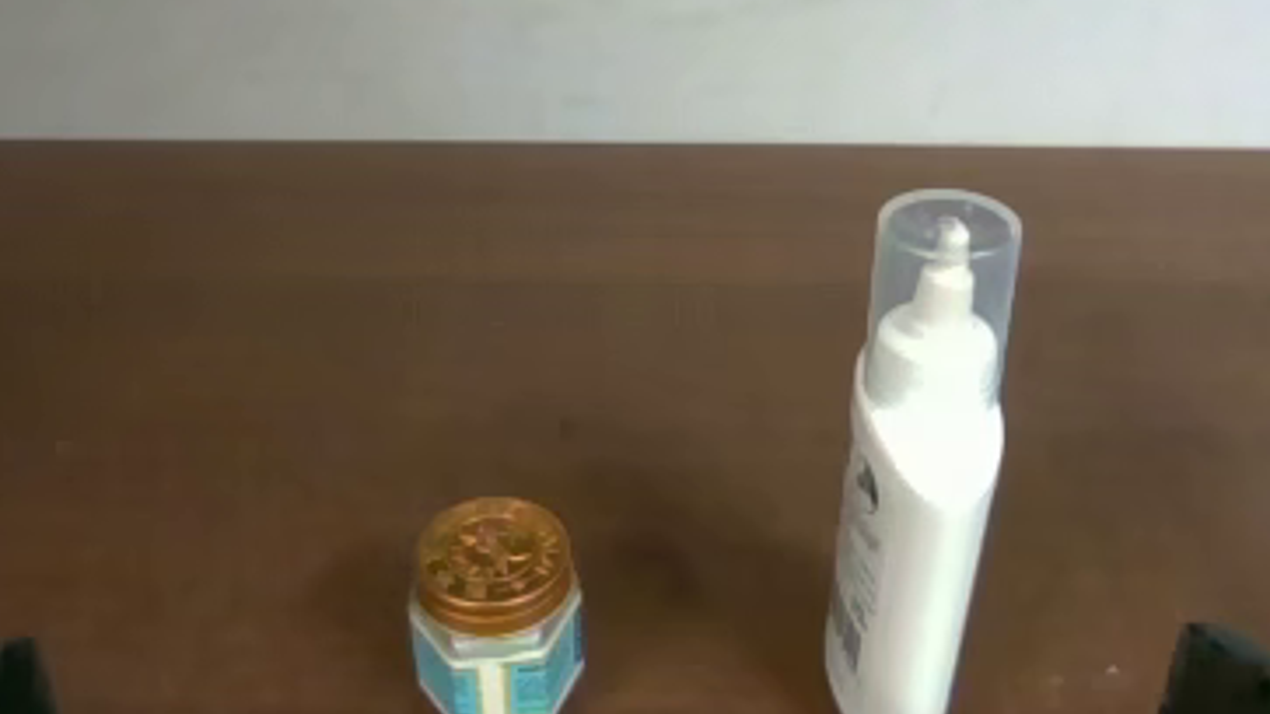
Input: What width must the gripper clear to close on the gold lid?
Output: 3.8 cm.
